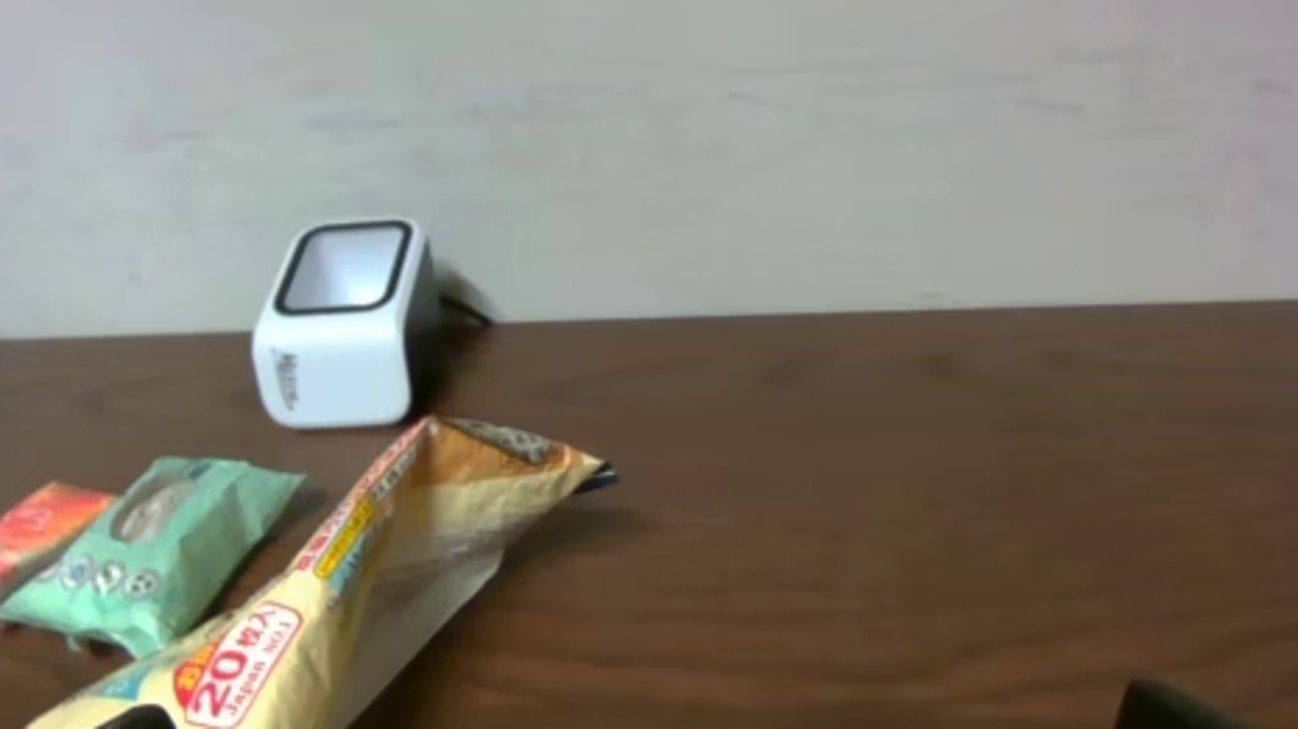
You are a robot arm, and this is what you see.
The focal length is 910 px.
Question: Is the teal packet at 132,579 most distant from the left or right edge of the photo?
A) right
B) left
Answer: A

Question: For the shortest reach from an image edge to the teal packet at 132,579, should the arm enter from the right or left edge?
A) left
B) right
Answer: A

